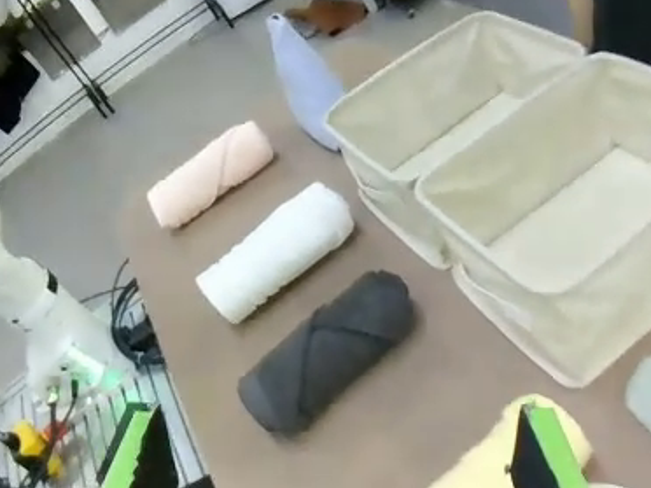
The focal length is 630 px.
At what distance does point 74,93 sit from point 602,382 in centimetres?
438.3

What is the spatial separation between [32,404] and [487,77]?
1.00 meters

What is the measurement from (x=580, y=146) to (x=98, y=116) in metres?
4.00

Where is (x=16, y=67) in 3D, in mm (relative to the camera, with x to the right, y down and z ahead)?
(-2099, -1205, 3864)

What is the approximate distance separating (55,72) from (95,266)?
79.37 inches

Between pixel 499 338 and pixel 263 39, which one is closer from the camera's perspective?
pixel 499 338

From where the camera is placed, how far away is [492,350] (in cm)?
62.6

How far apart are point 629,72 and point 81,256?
2783 mm

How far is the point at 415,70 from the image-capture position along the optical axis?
82.2cm

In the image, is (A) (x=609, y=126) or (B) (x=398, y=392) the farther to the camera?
(A) (x=609, y=126)

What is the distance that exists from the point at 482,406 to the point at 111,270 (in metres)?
2.40

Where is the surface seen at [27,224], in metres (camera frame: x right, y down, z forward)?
(-1.795, -0.119, 3.542)

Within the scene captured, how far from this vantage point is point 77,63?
4.11m

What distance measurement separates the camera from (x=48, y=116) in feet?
13.76

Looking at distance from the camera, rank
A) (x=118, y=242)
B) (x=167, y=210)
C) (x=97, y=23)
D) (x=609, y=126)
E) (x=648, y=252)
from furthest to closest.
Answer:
(x=97, y=23) → (x=118, y=242) → (x=167, y=210) → (x=609, y=126) → (x=648, y=252)

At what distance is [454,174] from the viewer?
64.0 cm

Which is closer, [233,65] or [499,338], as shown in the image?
[499,338]

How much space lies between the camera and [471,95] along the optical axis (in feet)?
2.87

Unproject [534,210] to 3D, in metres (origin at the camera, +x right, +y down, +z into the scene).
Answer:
(0.245, -0.039, 0.719)

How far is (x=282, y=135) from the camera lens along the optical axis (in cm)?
109.5

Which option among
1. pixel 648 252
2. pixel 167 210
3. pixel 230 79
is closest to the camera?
pixel 648 252

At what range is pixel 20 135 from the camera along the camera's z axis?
415.5cm

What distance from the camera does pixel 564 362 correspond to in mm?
540
